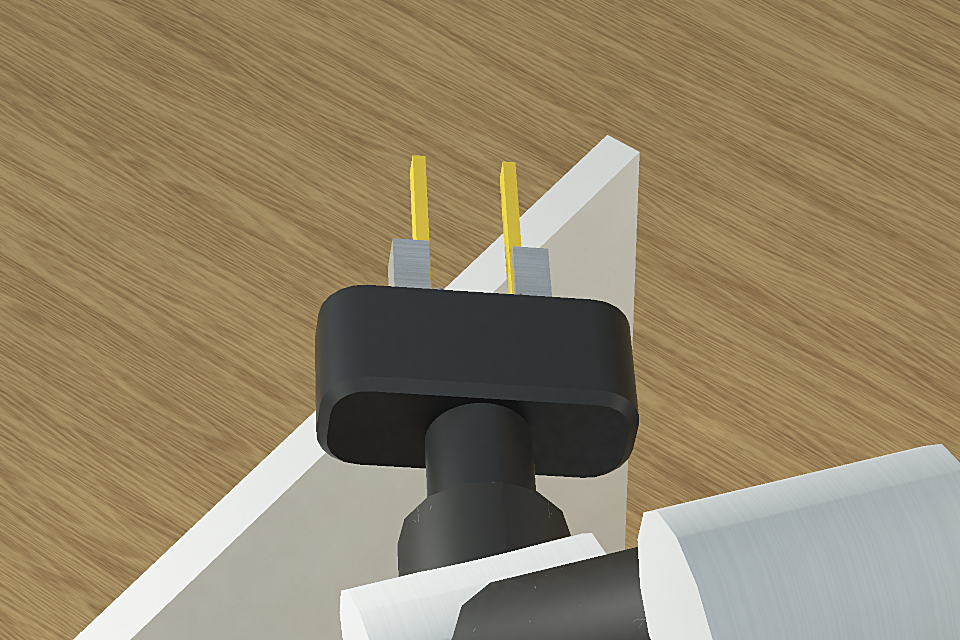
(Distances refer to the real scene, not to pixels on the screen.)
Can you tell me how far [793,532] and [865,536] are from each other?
2.3 centimetres

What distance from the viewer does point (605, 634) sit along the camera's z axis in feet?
4.120

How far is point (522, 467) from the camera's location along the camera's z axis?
147.2 cm

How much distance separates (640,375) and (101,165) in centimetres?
50.0

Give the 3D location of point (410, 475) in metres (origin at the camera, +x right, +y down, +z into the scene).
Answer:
(-0.034, 0.076, 1.762)

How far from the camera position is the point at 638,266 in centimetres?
292.5

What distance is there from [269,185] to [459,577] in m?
1.617

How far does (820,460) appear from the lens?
9.145ft

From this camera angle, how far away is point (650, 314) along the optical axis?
2890 mm

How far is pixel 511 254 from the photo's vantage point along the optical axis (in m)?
1.579

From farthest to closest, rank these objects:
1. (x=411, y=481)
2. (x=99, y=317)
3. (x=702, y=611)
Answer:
(x=99, y=317) → (x=411, y=481) → (x=702, y=611)

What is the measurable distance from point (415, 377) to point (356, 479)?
23.6cm

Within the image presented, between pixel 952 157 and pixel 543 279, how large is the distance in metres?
1.491

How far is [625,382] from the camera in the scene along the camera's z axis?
1.507 meters

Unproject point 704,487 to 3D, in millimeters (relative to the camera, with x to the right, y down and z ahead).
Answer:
(172, 129, 2770)

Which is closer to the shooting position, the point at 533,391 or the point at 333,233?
the point at 533,391

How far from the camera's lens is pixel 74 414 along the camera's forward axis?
2.824 meters

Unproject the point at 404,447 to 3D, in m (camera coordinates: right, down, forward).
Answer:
(-0.032, 0.053, 1.509)

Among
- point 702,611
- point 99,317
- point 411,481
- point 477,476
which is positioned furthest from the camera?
point 99,317

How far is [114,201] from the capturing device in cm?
297.8

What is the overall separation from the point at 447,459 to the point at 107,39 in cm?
169.2

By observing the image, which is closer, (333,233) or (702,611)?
(702,611)
